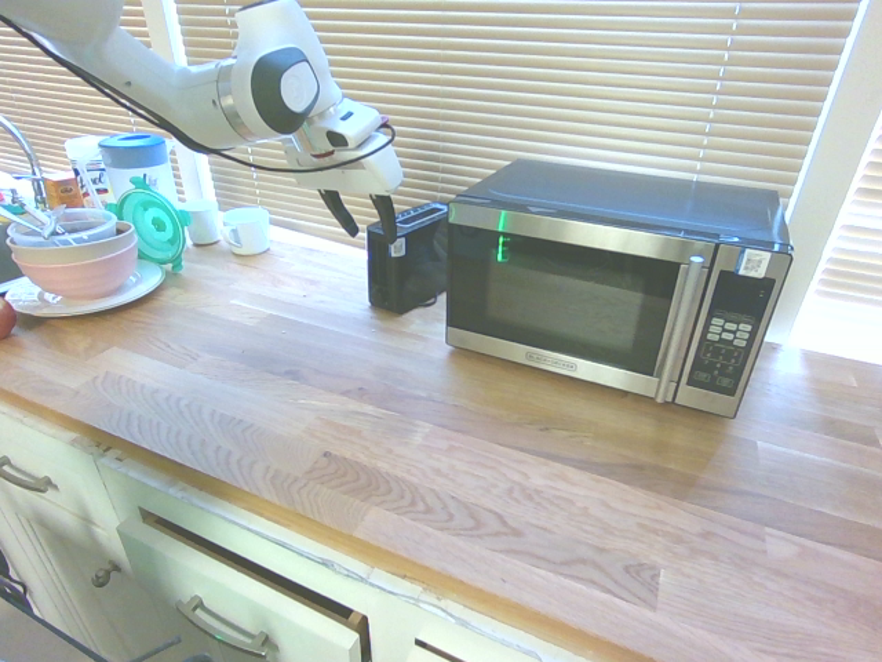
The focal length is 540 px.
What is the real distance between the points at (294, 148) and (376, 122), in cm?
15.4
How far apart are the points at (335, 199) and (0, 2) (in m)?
0.471
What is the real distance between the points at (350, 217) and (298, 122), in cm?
25.6
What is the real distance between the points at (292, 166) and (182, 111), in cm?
21.2
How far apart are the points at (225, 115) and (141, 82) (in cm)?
8.5
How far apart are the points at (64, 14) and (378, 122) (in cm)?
35.8
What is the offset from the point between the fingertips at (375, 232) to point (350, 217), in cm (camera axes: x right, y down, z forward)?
-4.0, -2.5, 0.4
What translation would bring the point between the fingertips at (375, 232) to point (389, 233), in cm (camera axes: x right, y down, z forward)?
2.6, 0.9, -4.0
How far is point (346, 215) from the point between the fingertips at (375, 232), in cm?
5.2
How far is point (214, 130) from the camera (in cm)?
62.4
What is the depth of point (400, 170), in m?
0.734
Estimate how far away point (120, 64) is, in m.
0.543
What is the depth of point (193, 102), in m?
0.611
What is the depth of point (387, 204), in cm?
78.9
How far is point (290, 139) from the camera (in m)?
0.786
